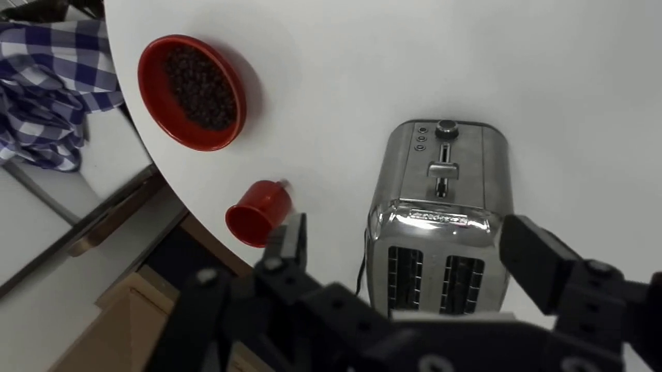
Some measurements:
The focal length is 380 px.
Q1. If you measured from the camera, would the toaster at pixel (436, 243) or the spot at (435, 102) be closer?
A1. The toaster at pixel (436, 243), by the look of it.

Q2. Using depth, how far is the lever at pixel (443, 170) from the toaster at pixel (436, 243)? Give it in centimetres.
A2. They're about 8.1 cm apart.

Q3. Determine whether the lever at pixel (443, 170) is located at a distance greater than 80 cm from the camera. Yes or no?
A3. no

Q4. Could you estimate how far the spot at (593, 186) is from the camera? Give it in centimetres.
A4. The depth is 49.8 cm.

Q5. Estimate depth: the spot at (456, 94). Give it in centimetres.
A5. I'd estimate 48.1 cm.

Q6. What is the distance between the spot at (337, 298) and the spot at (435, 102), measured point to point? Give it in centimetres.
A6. approx 44.6 cm

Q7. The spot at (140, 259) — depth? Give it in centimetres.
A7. Somewhere near 122.0 cm.

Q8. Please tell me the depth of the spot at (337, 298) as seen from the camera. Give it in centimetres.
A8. Roughly 9.4 cm.

